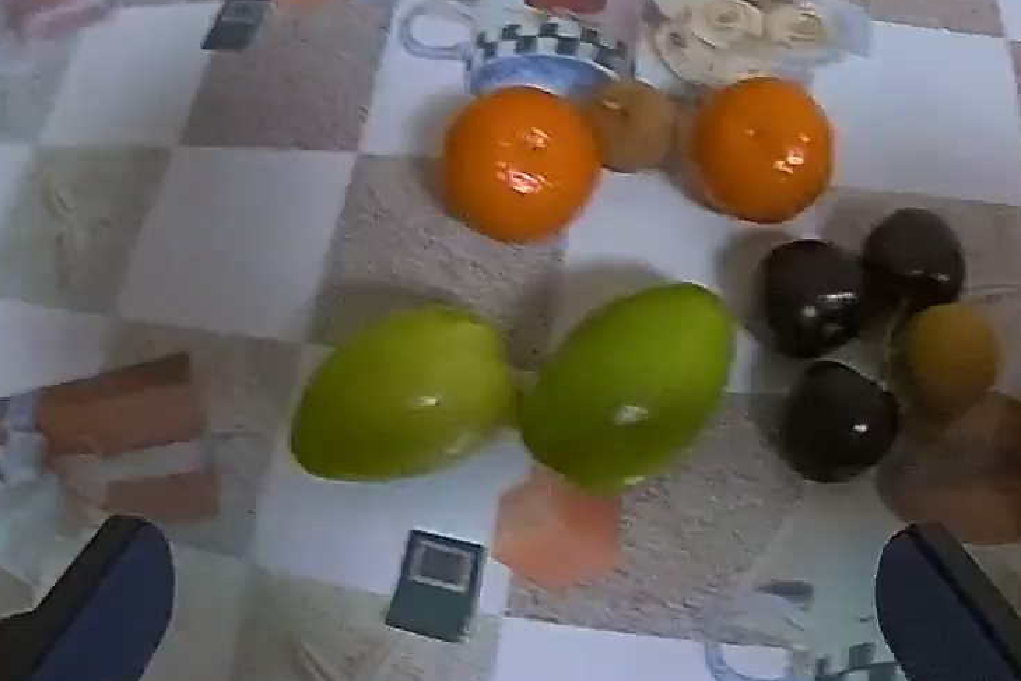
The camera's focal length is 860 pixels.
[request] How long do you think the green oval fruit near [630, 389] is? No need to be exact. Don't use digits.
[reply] Five centimetres.
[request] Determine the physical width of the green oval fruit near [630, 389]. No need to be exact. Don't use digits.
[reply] Three centimetres.
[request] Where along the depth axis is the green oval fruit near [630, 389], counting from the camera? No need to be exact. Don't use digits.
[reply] Seventeen centimetres.
